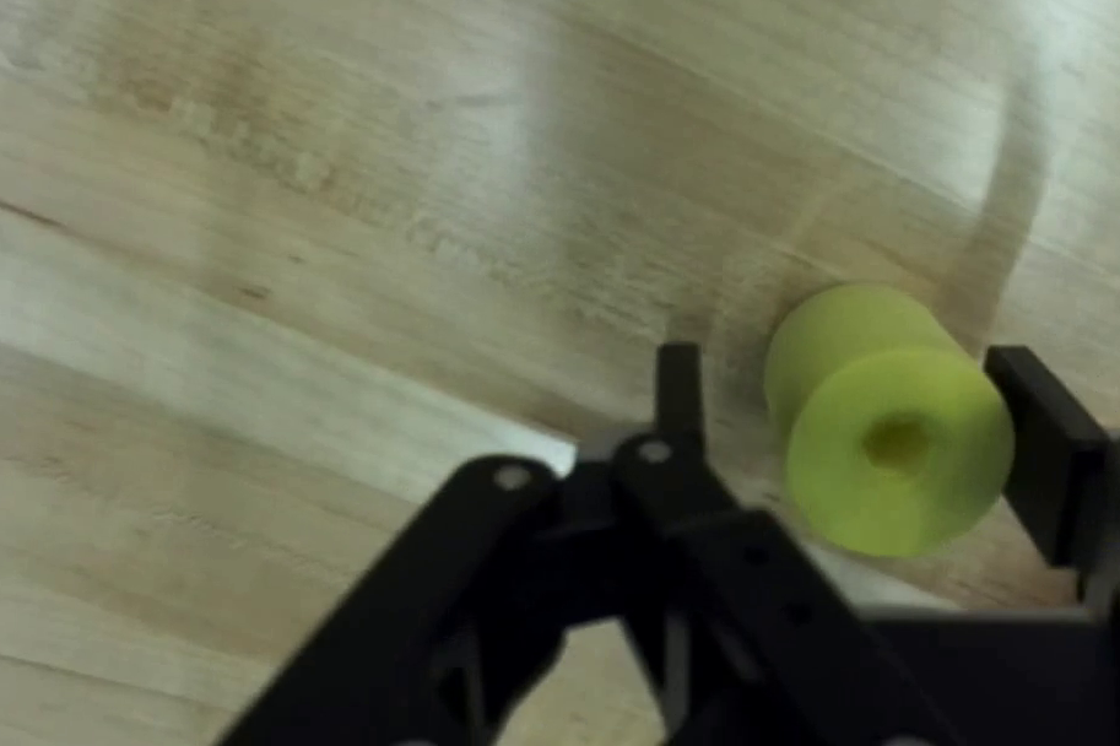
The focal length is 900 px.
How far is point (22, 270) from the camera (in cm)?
17.1
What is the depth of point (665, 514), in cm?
10.6
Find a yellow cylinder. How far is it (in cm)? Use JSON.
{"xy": [882, 398], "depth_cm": 14.2}
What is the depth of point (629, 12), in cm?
16.1
